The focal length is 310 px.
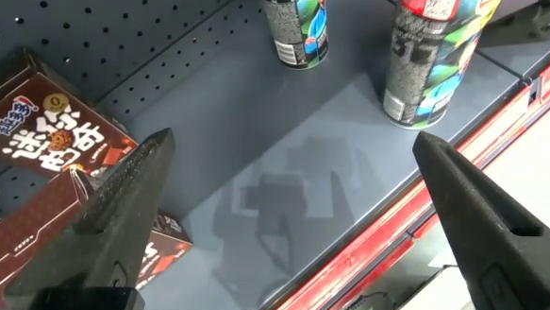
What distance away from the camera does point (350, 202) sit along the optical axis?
12.23 inches

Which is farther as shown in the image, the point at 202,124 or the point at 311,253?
the point at 202,124

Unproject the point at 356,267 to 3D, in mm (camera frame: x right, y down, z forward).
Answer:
(84, 116, 317)

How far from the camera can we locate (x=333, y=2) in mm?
420

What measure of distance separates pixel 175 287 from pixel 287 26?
0.29 m

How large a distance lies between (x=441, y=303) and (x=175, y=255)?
2.725 feet

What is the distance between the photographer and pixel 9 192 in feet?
1.20

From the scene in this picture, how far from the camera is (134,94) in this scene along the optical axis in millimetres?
387

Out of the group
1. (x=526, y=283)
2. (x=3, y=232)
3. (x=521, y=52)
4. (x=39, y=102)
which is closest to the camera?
(x=526, y=283)

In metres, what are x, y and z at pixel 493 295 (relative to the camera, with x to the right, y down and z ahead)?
(0.057, 0.037, 0.081)

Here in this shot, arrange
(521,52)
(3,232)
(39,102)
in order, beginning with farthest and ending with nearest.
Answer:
(521,52) → (39,102) → (3,232)

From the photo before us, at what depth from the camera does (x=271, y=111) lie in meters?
0.37

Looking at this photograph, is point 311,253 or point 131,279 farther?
point 311,253

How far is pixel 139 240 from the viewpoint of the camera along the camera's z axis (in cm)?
9.2

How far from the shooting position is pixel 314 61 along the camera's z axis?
14.83 inches

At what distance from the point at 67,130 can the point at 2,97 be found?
2.46 inches

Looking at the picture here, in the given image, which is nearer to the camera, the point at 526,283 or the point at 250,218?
the point at 526,283

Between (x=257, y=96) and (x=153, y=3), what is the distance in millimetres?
151

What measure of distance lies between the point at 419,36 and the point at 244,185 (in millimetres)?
215

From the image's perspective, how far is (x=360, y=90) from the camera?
36.0cm

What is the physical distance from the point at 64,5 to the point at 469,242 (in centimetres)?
35.3

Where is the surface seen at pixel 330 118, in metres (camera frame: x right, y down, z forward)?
(0.064, -0.041, 0.353)

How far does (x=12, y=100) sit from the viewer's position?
0.26 meters
